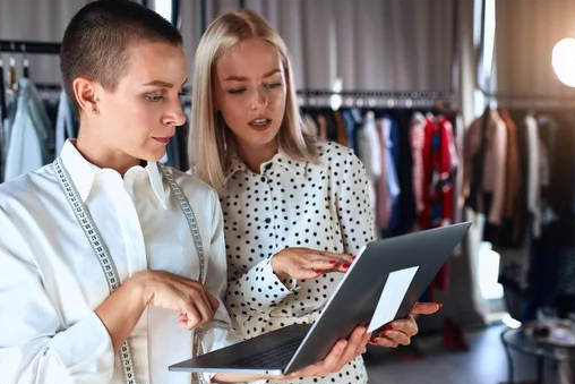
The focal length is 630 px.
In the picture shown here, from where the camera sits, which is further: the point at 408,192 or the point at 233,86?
the point at 408,192

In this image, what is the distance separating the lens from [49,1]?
3727 mm

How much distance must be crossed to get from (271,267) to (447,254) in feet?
1.01

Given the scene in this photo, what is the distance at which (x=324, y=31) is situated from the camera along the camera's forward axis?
4604 mm

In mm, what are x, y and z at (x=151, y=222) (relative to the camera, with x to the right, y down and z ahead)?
(-218, 49, 997)

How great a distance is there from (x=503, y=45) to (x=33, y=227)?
4.87 m

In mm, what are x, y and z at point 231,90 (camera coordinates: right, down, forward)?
(-115, -209, 1284)

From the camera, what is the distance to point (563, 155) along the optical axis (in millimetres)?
4182

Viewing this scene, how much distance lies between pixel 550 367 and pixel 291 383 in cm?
338

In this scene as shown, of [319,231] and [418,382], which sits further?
[418,382]

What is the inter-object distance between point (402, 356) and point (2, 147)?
3124 millimetres

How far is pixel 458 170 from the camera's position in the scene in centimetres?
413

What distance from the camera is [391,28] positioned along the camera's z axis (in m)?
4.82

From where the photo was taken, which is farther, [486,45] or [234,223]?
[486,45]

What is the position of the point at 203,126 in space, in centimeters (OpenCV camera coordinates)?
(-18, -14, 131)

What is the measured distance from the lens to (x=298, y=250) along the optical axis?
1082 mm

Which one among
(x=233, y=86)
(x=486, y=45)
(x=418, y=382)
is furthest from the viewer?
(x=486, y=45)

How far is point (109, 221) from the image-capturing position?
0.94m

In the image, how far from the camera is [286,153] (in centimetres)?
134

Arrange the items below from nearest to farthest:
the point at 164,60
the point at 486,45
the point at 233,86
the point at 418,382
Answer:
the point at 164,60 < the point at 233,86 < the point at 418,382 < the point at 486,45

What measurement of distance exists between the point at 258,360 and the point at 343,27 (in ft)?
13.5

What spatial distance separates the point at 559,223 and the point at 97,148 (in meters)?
3.85

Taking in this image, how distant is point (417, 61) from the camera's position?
16.1 ft
